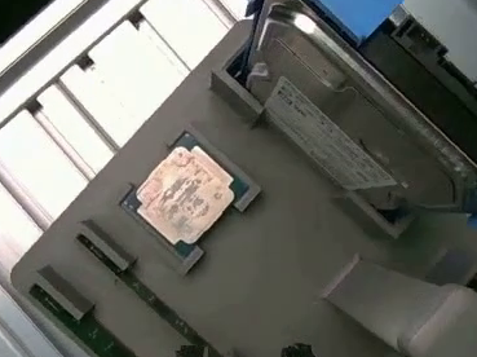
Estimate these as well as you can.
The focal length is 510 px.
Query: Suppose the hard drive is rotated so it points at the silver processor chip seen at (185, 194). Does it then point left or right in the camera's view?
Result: left
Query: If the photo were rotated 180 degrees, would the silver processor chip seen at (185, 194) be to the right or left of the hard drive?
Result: right
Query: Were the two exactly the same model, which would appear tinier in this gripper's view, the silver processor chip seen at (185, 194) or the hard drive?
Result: the silver processor chip
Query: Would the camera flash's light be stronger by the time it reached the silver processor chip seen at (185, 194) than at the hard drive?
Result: no
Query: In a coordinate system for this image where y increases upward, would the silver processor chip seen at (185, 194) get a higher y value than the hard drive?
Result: no
